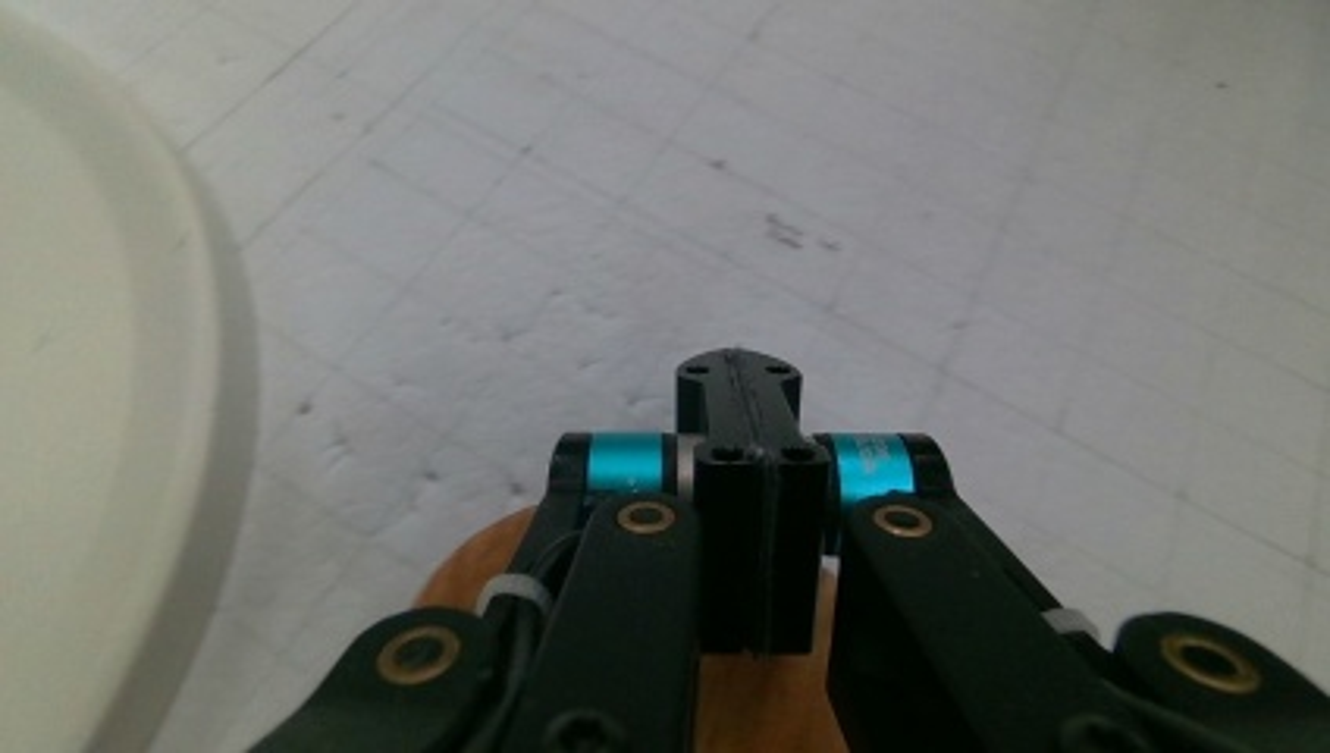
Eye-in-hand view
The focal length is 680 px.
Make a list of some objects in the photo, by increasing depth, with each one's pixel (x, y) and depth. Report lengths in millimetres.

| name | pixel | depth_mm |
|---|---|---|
| brown wooden disc | [744, 704] | 92 |
| white plate | [127, 343] | 105 |

